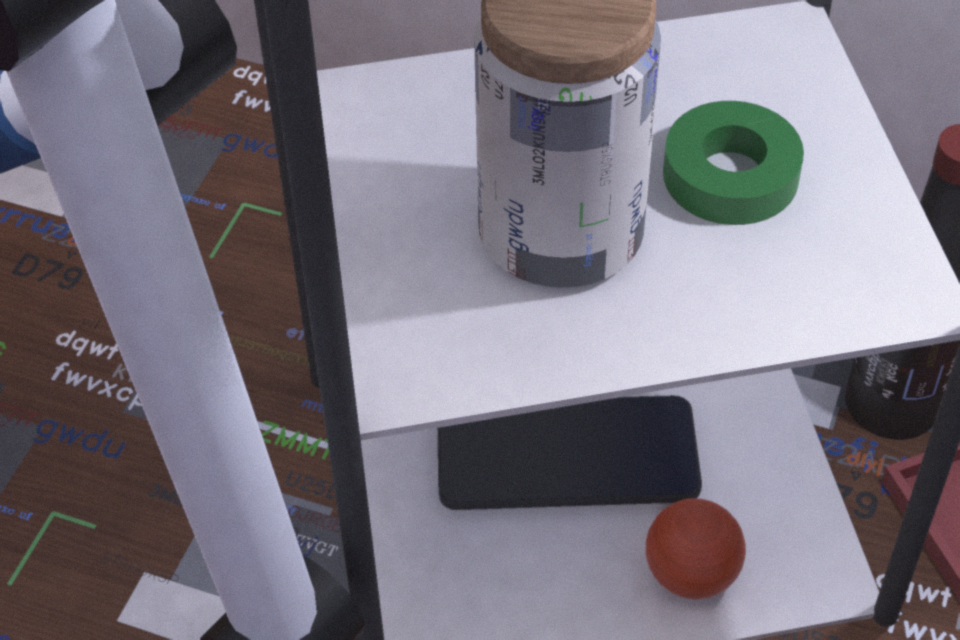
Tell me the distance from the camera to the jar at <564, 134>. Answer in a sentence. The range from the camera to the jar at <564, 134> is 28.5 inches.
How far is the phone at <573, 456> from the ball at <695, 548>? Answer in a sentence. Taking depth into account, the phone at <573, 456> and the ball at <695, 548> are 4.8 inches apart.
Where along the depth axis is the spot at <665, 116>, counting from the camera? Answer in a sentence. In this image, the depth of the spot at <665, 116> is roughly 34.7 inches.
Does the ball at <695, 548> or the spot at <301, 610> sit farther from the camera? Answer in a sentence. For the ball at <695, 548> versus the spot at <301, 610>, the deeper object is the ball at <695, 548>.
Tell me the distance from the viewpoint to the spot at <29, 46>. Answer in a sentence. The distance from the camera to the spot at <29, 46> comes out to 20.5 inches.
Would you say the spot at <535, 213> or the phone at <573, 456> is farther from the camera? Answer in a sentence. Between the phone at <573, 456> and the spot at <535, 213>, the one that lies farther from the camera is the phone at <573, 456>.
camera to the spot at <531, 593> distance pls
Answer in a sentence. The spot at <531, 593> lies at roughly 39.4 inches from the camera.
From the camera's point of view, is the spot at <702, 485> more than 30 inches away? Yes
